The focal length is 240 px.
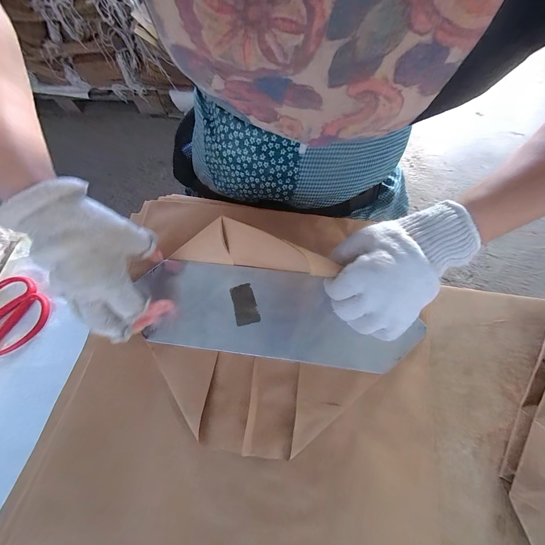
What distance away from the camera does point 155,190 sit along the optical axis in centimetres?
132.5

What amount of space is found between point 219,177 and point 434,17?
0.779ft

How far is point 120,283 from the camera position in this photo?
8.72 inches

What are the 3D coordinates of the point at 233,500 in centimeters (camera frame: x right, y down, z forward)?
(-3.6, 20.8, 21.6)

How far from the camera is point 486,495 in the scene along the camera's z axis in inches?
9.11

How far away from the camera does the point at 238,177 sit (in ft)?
0.92

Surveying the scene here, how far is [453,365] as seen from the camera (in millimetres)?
269

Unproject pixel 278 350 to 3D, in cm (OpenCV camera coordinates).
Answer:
(0.6, 8.3, 25.0)

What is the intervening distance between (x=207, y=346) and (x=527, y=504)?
0.32 metres

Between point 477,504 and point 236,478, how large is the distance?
237 millimetres

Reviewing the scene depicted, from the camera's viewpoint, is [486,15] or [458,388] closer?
[486,15]

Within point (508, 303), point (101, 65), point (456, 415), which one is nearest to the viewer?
point (456, 415)

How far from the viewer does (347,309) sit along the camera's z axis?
22.5cm

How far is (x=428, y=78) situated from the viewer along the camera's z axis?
0.15m

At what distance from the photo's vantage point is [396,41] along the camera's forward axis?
130 millimetres

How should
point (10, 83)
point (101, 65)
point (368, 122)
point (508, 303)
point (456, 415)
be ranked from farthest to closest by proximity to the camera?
point (101, 65) → point (508, 303) → point (456, 415) → point (10, 83) → point (368, 122)

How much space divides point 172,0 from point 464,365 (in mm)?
406

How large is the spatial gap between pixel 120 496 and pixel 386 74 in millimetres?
394

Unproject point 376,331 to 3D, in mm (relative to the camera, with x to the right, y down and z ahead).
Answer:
(97, 55, 221)

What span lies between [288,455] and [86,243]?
10.17 inches

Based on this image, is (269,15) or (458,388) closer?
(269,15)

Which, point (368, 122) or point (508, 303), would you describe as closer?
point (368, 122)

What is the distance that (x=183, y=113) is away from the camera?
1275 mm
